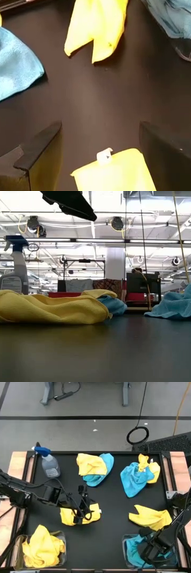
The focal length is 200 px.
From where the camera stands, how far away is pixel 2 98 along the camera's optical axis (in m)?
0.38

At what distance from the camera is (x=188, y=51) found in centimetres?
34.7

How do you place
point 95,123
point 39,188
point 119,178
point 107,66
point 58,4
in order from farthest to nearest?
1. point 58,4
2. point 107,66
3. point 95,123
4. point 119,178
5. point 39,188

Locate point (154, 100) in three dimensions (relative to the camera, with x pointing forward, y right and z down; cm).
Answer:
(31.7, 9.3, 0.7)

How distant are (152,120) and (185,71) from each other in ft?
0.33

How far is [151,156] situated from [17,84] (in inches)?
13.44

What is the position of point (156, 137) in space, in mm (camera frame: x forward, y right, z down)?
(86, 26, 18)

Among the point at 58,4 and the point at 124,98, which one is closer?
the point at 124,98

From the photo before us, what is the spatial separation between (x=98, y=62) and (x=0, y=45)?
19.6 centimetres

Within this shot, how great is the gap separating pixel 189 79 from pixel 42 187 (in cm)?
30.7

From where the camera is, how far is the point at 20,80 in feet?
1.25

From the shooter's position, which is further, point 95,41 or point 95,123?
point 95,41

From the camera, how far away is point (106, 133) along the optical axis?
1.003 feet

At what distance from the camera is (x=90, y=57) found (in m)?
0.39

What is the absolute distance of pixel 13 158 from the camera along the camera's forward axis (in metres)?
0.06

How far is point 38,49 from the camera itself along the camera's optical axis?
1.408ft

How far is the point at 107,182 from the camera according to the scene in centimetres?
26.4

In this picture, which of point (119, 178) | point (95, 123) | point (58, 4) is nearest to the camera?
point (119, 178)

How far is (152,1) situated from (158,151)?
305 millimetres

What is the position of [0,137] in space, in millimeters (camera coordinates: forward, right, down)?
(341, -171, 75)

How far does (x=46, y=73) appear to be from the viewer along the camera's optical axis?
0.39 m

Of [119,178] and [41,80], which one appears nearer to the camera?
[119,178]
